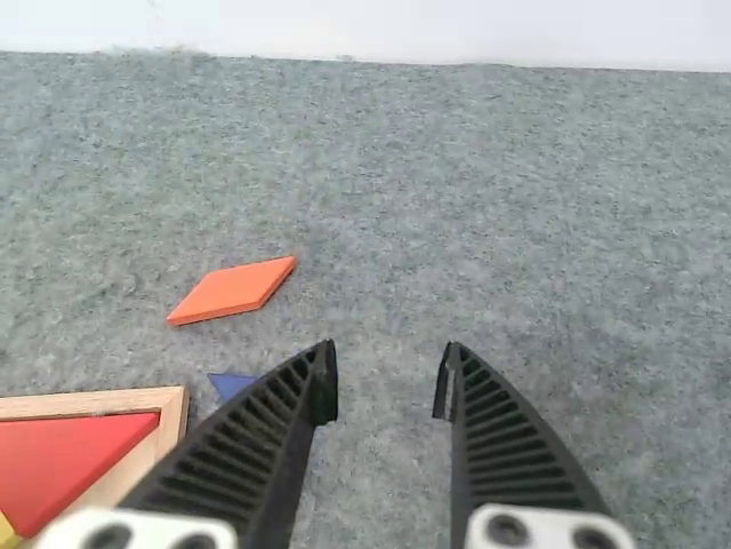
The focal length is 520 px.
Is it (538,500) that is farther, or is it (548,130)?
(548,130)

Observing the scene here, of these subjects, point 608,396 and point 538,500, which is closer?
point 538,500

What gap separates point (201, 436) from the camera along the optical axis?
0.094 metres

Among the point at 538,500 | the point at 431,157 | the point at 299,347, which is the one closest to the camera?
the point at 538,500

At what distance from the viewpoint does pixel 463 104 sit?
1.220ft

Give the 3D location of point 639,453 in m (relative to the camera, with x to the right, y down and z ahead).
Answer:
(0.128, 0.084, 0.239)

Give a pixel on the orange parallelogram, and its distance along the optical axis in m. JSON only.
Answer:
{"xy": [231, 288], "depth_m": 0.285}

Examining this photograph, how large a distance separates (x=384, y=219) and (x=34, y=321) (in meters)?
0.203

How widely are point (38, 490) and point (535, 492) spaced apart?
0.228 metres

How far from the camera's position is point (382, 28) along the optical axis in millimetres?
406

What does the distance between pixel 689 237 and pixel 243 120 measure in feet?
0.968

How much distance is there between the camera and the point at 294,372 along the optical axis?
11.8cm

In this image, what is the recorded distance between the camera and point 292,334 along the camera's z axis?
27.6 centimetres

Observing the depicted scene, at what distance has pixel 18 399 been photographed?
0.256 m

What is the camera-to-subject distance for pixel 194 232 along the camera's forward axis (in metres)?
0.315

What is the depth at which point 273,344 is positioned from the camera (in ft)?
0.896

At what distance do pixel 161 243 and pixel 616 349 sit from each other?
260mm

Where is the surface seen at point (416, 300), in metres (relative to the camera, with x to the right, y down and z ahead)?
(0.031, 0.016, 0.286)
